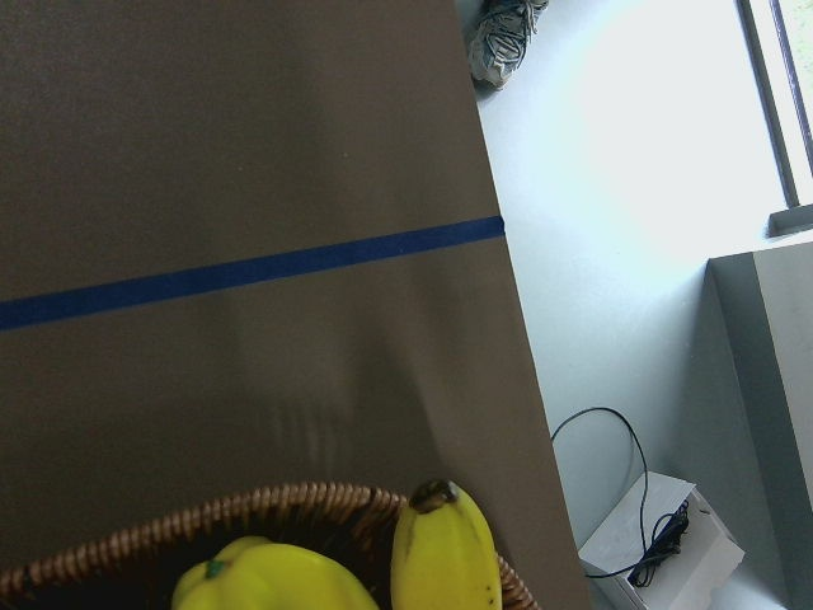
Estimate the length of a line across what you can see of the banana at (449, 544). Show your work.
Actual size ≈ 3.2 cm
Edges: (394, 544), (493, 544)
Apparent size = 493 − 394 = 99 px
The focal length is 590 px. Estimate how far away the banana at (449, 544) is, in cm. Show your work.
Distance = focal length × actual size / apparent size = 590 × 3.2 / 99 = 19.1 cm
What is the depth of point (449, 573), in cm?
18.4
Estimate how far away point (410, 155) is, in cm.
26.9
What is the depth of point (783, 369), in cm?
117.8
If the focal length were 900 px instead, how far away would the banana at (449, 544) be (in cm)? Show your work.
Distance = focal length × actual size / apparent size = 900 × 3.2 / 99 = 29.1 cm
